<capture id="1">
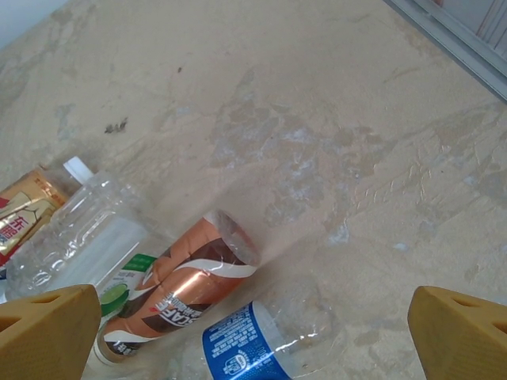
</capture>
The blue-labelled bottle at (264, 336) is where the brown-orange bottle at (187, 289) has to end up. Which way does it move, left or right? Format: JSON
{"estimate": "right"}
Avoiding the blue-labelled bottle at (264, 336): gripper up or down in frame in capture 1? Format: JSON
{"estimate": "up"}
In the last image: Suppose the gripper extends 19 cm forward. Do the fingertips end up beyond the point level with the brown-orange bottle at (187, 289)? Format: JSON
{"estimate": true}
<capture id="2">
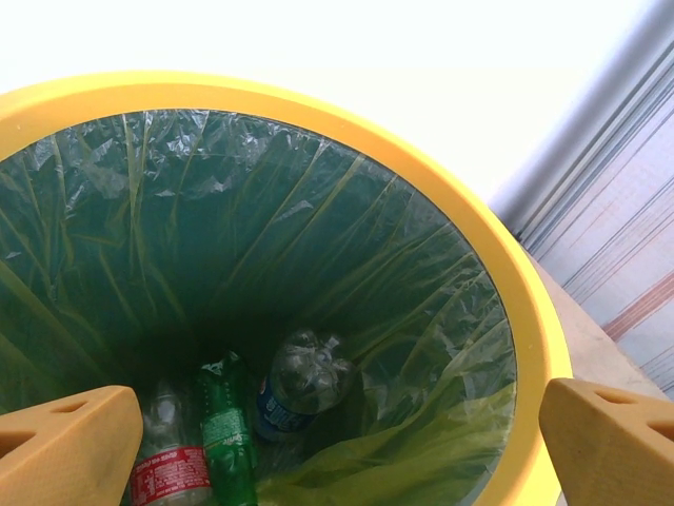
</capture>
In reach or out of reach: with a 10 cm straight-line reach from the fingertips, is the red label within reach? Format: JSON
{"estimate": false}
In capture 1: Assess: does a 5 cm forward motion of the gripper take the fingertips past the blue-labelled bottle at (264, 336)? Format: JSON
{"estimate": false}
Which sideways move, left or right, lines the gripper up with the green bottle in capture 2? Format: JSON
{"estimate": "left"}
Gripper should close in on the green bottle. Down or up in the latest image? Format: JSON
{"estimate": "down"}
